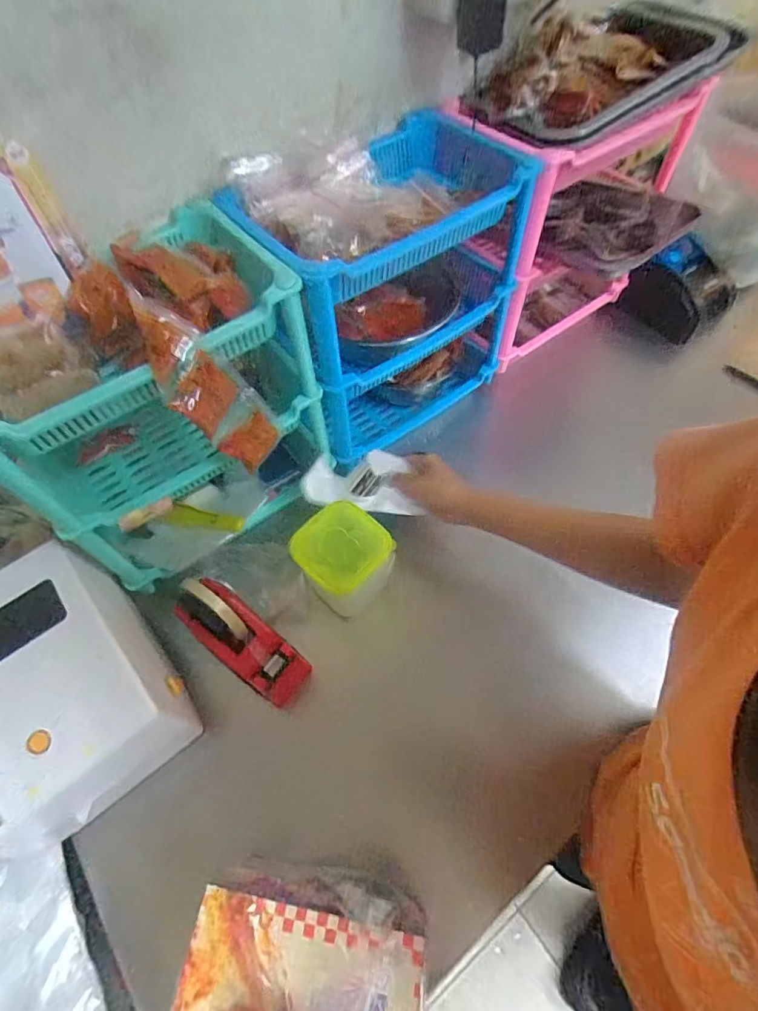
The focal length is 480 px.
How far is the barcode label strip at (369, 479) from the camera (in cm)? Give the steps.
Edges: (303, 497), (420, 509)
Physical size: about 14.3 cm
Apparent size = sqrt((420 - 303)^2 + (509 - 497)^2) = 118 px
Distance = focal length * physical size / apparent size = 480 * 14.3 / 118 = 58.2 cm
